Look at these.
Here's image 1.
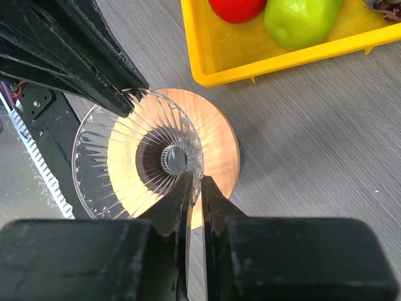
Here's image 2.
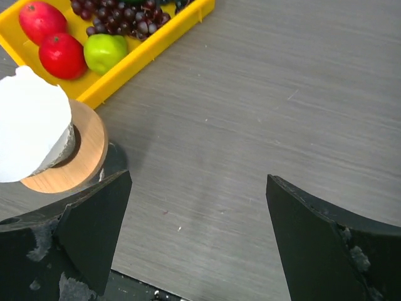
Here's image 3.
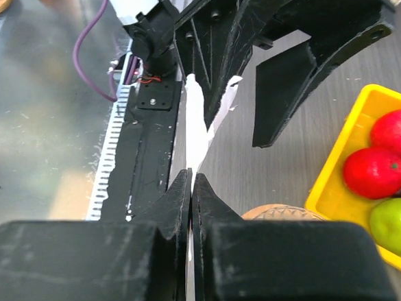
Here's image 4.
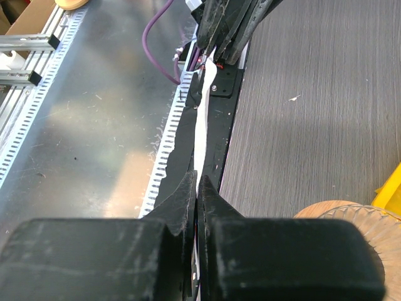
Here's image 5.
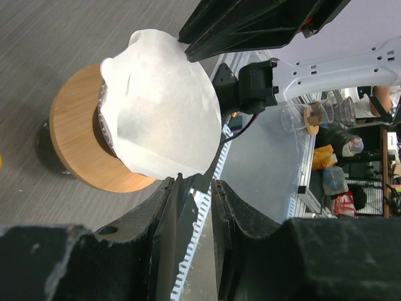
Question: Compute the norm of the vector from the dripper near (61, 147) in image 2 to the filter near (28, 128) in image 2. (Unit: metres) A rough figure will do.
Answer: 0.03

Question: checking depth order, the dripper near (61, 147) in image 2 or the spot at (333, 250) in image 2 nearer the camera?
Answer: spot at (333, 250) in image 2

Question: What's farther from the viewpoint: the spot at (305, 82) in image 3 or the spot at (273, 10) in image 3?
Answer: spot at (305, 82) in image 3

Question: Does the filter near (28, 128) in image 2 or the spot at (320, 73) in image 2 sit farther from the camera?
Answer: spot at (320, 73) in image 2

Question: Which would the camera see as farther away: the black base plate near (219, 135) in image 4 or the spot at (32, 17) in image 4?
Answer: spot at (32, 17) in image 4

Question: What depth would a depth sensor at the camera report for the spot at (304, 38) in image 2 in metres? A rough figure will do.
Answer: 0.48

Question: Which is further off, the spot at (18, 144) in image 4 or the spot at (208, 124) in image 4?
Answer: spot at (18, 144) in image 4

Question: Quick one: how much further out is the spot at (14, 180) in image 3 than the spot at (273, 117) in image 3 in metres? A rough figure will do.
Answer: 0.26

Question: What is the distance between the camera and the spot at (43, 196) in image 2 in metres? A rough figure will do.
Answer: 0.43

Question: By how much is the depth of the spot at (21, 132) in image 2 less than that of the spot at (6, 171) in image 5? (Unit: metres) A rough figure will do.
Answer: 0.05

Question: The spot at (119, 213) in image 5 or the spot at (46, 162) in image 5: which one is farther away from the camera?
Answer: spot at (119, 213) in image 5

